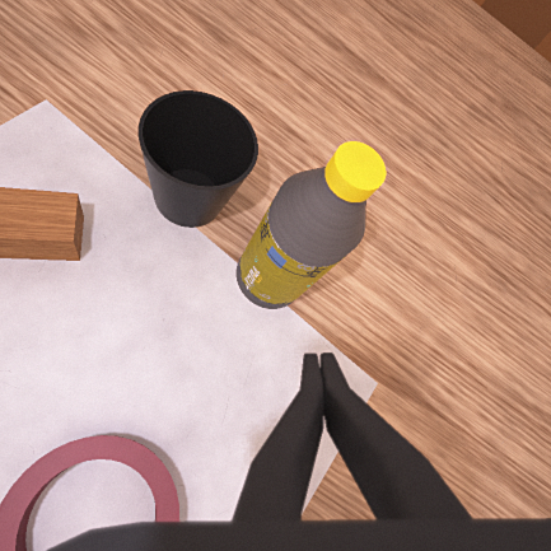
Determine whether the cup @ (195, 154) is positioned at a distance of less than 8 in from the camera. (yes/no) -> No.
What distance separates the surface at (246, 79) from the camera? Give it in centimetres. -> About 44 cm from the camera.
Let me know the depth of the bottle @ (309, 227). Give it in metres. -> Close to 0.24 m.
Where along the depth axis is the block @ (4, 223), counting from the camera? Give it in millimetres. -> Somewhere near 281 mm.
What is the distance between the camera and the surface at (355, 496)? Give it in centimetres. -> Approximately 32 cm.
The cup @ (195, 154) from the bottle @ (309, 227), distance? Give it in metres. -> Roughly 0.17 m in a straight line.
